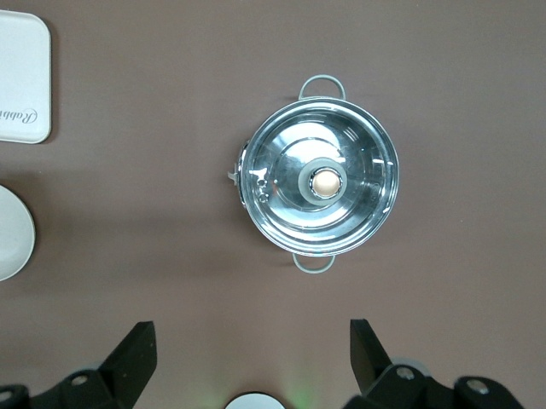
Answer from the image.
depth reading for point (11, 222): 62.1 centimeters.
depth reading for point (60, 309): 66.3 centimeters.
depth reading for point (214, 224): 64.6 centimeters.
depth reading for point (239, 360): 69.3 centimeters.
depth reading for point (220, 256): 65.7 centimeters.
